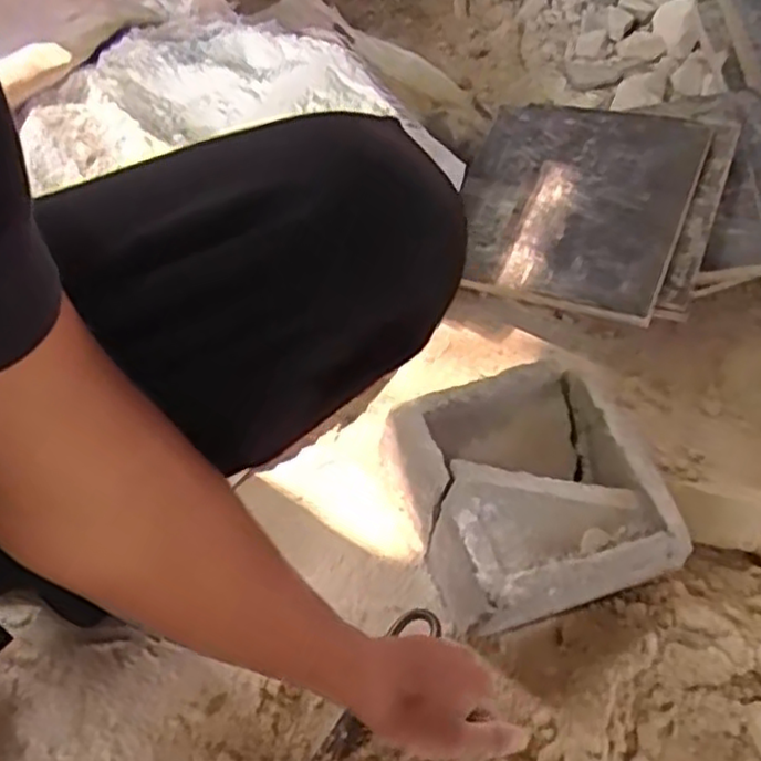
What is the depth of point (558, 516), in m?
0.646
